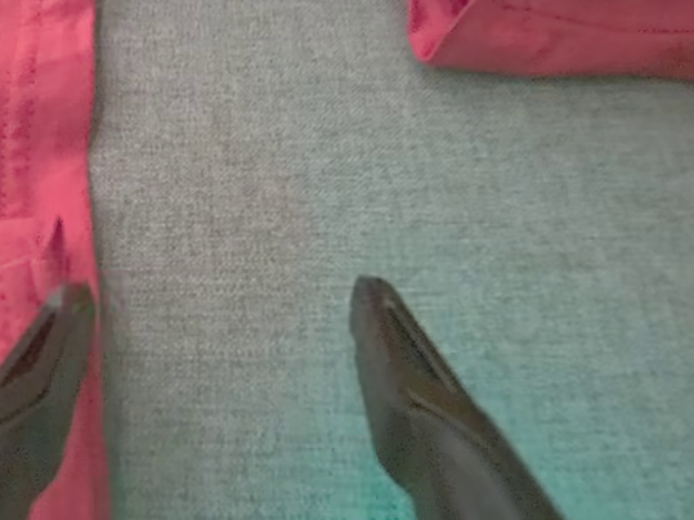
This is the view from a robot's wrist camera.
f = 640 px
What's the camera depth reading for the surface at [674, 335]? (Unit: metres) 0.125 m
Which is closer to where the photo was taken from, the surface at [120, 460] or the surface at [193, 23]? the surface at [120, 460]
Determine whether the surface at [122, 512] is positioned farther from the camera than the surface at [623, 198]. Reply YES or NO. NO
Along the viewing direction, how far away is the hem at pixel [627, 49]? (Unit: metres) 0.140 m
Camera distance of the surface at [359, 178]? (Unit: metres) 0.129 m
Range to the surface at [671, 44]? (Unit: metres) 0.140 m
Find the real distance, not the image one, between the surface at [120, 460] and the hem at pixel [627, 49]. (Unit: metres) 0.127 m
